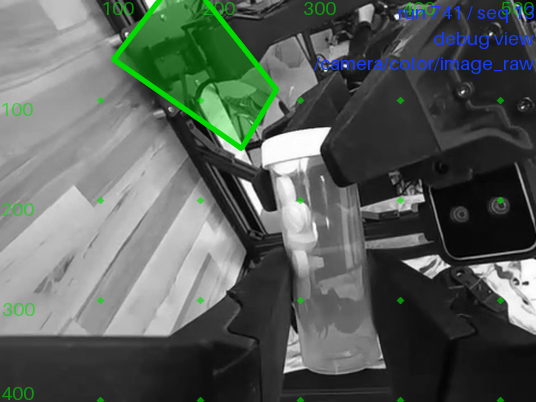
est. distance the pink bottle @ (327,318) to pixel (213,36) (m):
0.456
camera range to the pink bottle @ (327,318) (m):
0.096
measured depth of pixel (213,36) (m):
0.472
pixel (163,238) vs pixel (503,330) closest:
pixel (503,330)
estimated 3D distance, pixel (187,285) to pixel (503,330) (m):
0.508
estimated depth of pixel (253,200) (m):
0.727
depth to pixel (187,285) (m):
0.532
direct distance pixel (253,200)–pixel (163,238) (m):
0.254
